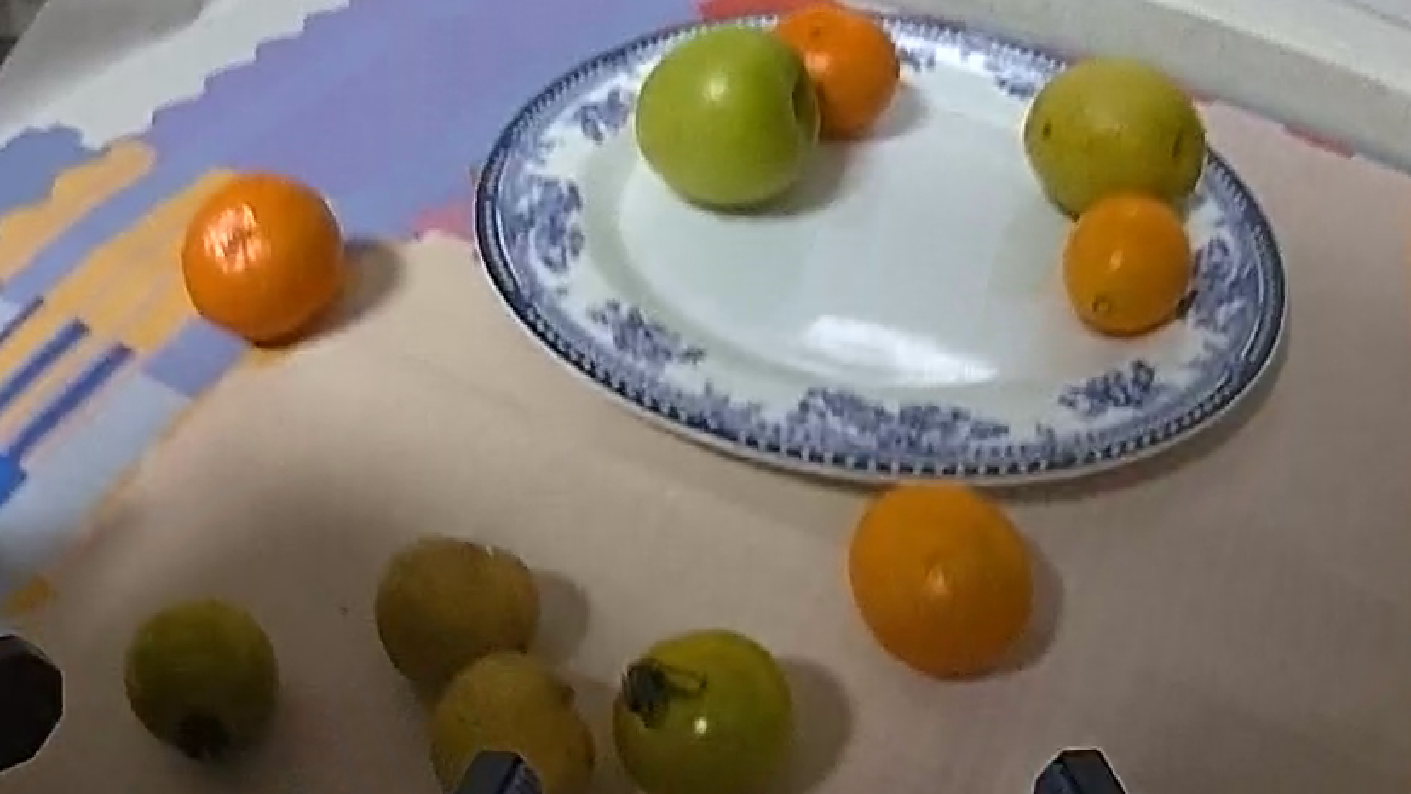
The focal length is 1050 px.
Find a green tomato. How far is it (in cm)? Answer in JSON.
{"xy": [702, 719], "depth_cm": 14.9}
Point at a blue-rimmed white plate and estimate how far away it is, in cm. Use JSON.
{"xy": [939, 406], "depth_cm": 21.9}
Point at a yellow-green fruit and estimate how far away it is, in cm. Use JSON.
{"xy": [1115, 138], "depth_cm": 25.1}
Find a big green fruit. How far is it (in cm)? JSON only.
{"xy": [725, 115], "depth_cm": 24.6}
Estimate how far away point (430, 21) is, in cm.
35.6
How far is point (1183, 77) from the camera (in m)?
0.325
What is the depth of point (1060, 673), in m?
0.185
